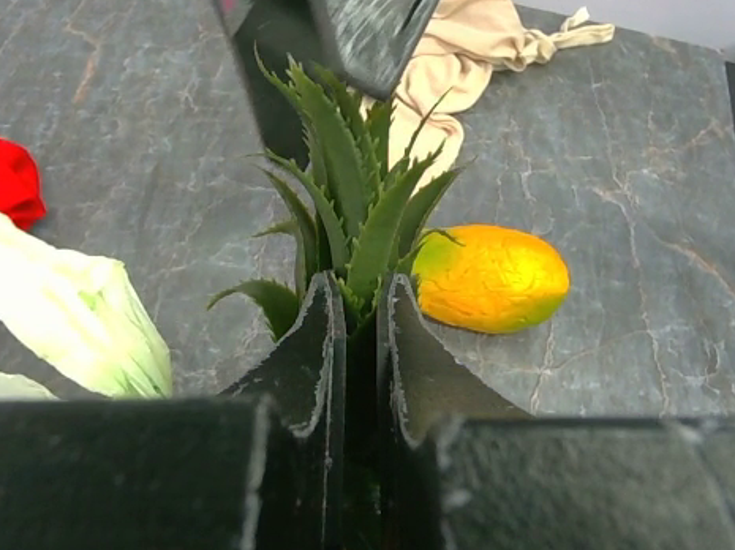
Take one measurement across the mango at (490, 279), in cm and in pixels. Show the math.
True span ≈ 6.3 cm
Edges: (490, 225), (490, 332)
Apparent span = 332 − 225 = 107 px
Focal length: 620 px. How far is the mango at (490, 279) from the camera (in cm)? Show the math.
Distance = focal length × true span ÷ apparent span = 620 × 6.3 ÷ 107 = 36.5 cm
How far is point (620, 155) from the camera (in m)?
0.506
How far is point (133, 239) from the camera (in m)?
0.418
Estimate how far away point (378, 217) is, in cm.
14.1
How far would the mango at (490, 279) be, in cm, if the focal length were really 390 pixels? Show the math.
Distance = focal length × true span ÷ apparent span = 390 × 6.3 ÷ 107 = 23.0 cm
